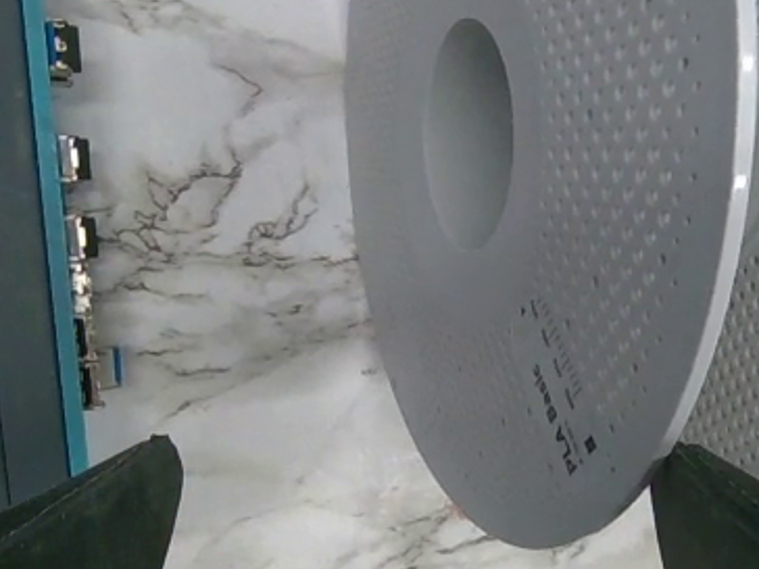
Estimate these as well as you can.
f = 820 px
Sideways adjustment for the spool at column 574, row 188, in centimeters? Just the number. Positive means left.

-2.8

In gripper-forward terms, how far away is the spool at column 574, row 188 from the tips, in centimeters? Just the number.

3.8

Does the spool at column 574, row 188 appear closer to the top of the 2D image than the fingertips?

yes

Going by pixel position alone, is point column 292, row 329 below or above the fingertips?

above

